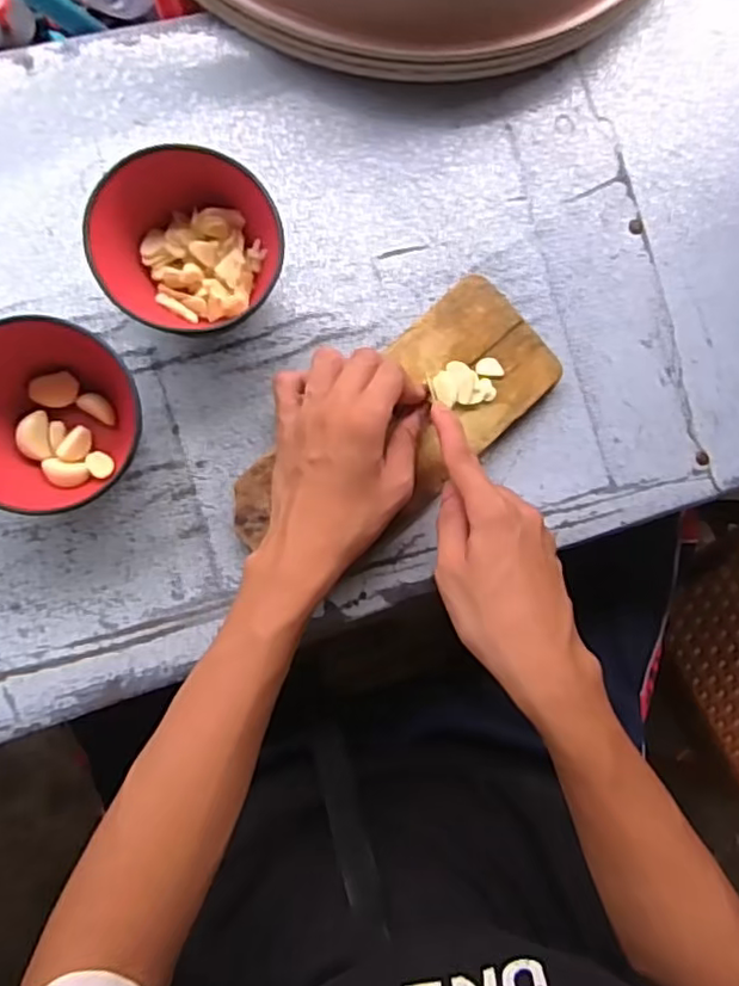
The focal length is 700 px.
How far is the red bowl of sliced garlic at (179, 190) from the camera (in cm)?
43.1
